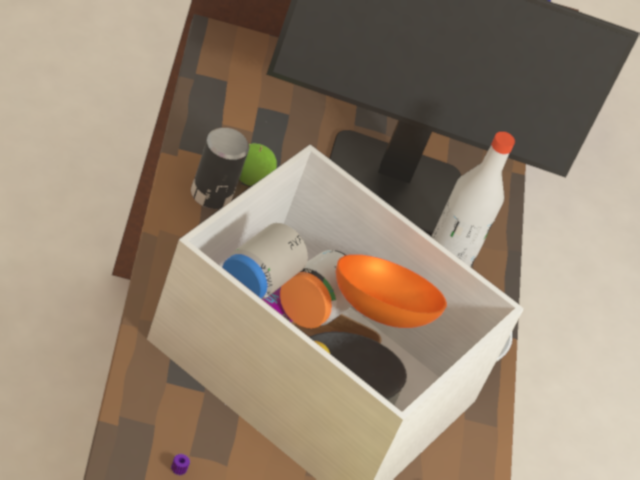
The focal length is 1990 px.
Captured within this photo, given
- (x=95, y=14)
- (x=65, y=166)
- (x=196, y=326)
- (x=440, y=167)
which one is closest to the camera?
(x=196, y=326)

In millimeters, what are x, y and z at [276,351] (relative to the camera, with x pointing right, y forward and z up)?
(-59, 2717, -152)

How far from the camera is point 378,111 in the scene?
3.131 metres

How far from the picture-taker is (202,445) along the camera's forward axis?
2.785m

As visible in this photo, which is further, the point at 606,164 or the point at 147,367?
the point at 606,164

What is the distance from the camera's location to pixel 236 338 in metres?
2.757

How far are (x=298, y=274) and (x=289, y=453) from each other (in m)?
0.253

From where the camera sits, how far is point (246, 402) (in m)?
2.813

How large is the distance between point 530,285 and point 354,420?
60.87 inches

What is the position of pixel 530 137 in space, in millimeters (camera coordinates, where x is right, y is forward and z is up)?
(329, 3106, 160)

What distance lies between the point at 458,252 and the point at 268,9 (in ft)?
1.961

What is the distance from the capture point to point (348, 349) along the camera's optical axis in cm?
290.9

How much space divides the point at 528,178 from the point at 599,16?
2.154ft

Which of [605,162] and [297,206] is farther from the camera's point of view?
[605,162]

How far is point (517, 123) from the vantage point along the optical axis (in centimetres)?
309.2

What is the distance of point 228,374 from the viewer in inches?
110.52

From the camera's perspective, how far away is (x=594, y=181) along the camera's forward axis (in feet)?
14.587
